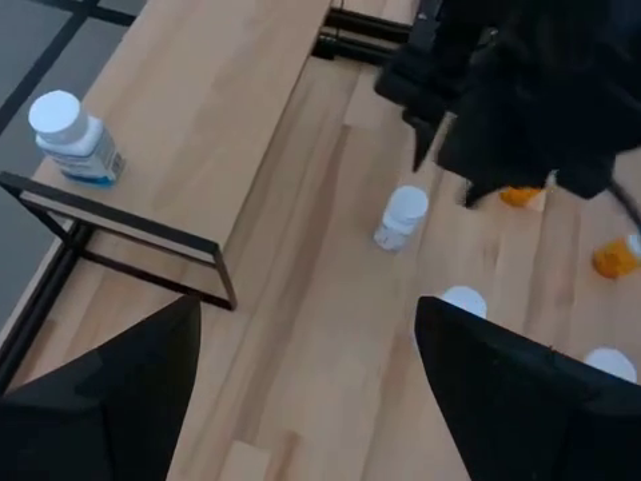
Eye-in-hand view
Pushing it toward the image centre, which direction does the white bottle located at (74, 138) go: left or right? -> right
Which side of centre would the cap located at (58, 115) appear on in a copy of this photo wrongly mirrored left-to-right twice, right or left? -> left
